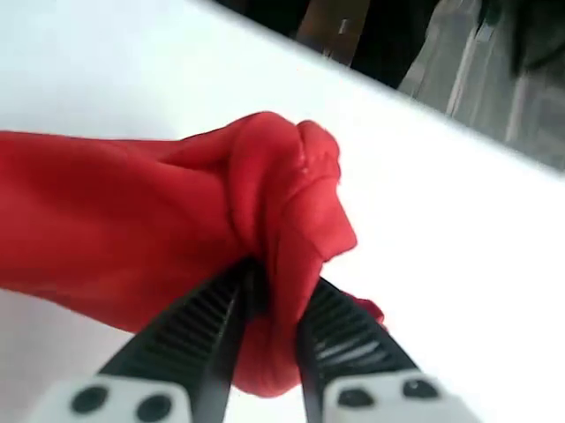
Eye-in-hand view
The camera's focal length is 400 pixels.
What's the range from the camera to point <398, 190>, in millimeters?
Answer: 402 millimetres
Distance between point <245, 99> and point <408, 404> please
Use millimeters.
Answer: 366 millimetres
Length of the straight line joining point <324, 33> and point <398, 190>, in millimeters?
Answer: 1098 millimetres
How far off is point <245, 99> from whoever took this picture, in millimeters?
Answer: 400 millimetres
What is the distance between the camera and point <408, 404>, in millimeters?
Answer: 73 millimetres
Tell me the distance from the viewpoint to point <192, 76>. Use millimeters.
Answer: 396 millimetres
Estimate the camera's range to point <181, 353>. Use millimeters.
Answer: 89 millimetres
